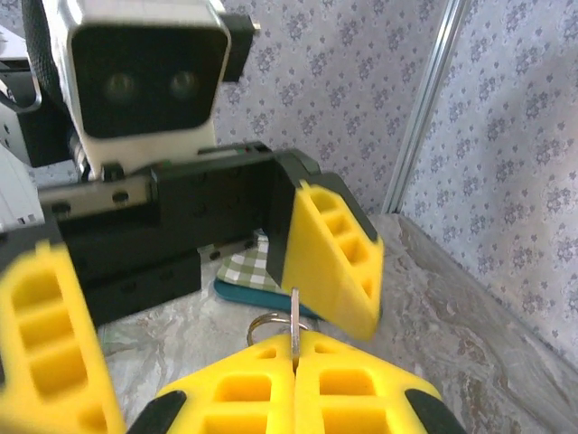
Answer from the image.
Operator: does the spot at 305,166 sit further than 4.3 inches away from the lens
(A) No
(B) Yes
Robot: (B)
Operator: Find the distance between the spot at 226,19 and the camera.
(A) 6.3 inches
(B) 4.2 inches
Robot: (B)
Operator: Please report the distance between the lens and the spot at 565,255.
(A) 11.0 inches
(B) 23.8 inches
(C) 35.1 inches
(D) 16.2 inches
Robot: (B)
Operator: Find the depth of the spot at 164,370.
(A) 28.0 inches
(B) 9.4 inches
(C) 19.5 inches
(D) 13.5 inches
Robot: (C)
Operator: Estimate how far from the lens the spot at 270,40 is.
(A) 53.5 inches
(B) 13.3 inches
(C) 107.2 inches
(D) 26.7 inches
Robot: (D)
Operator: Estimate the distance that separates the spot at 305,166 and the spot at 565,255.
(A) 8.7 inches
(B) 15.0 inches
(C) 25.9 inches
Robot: (C)
